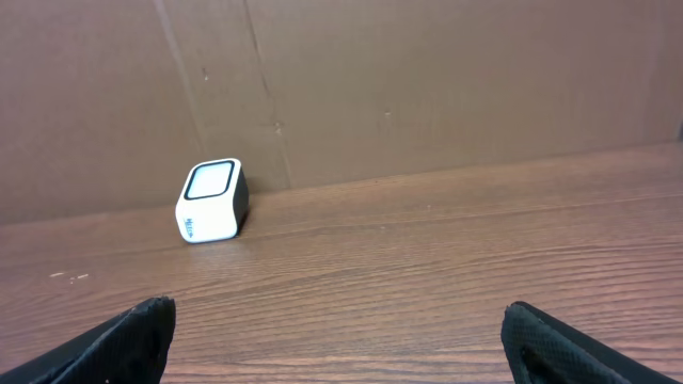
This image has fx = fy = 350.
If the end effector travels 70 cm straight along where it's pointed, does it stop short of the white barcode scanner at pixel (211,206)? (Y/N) N
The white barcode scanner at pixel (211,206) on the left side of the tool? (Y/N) Y
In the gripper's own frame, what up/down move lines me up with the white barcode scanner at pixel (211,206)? 15.9 cm down
